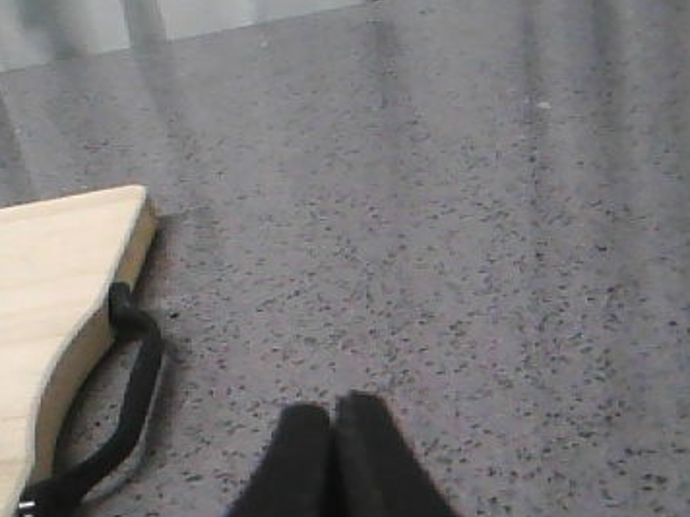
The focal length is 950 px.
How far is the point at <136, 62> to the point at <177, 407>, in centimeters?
42.6 centimetres
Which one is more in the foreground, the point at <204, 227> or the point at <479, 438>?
The point at <479, 438>
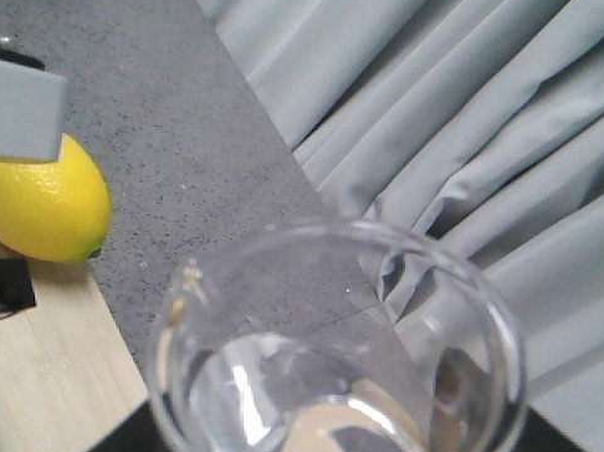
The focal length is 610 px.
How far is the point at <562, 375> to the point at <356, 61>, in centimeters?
37.5 centimetres
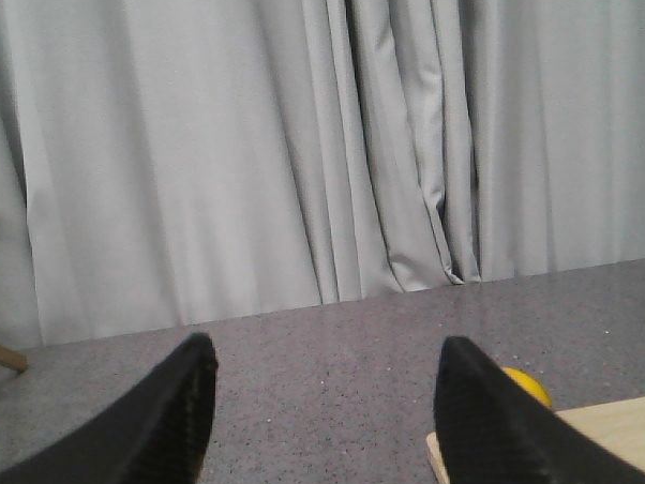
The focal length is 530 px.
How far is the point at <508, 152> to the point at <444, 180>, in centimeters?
9.8 centimetres
